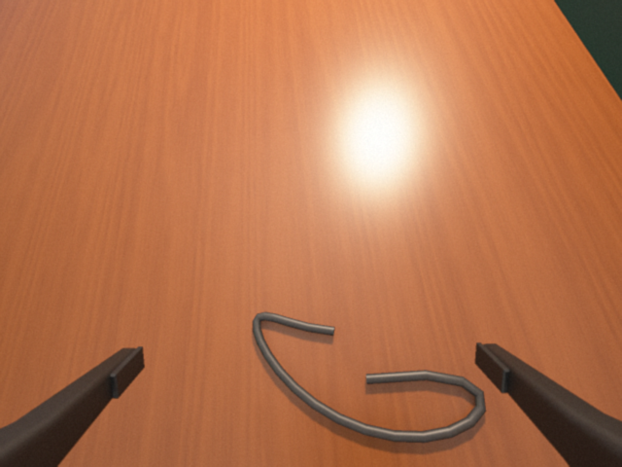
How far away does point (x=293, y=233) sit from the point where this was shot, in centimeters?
26.5
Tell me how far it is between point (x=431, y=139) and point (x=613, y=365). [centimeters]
19.1
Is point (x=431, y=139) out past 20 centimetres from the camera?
yes
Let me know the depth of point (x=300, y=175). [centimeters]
28.7
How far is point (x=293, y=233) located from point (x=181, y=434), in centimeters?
14.9
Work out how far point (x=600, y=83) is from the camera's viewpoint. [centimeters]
29.0
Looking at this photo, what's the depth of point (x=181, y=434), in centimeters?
21.4
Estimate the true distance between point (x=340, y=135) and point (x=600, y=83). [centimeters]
21.9
